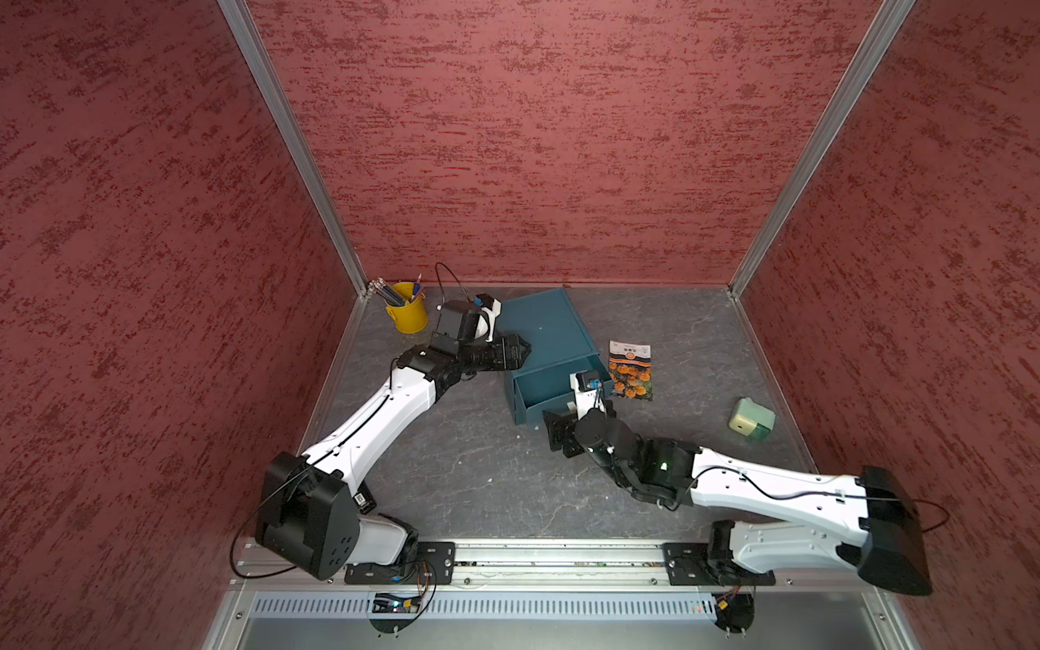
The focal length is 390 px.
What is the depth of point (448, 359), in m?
0.597
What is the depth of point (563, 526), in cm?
80.0
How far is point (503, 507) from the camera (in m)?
0.826
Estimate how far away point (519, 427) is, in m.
0.937
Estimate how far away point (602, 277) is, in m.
1.253
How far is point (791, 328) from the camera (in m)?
1.027
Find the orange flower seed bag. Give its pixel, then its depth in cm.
(630, 363), 105.7 cm
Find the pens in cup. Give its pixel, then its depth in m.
(377, 286), 0.985 m
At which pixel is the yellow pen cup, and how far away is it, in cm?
(408, 318), 105.4 cm
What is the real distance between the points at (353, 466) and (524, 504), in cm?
48.1
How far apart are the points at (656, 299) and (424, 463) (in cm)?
80.0
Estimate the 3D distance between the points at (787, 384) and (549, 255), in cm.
74.0
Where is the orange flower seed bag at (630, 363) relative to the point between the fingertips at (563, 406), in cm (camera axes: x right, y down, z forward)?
20.3, -5.1, 30.0
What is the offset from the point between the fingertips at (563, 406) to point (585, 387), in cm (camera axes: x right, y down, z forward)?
2.6, -5.7, -12.0
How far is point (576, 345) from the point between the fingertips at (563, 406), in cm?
13.6
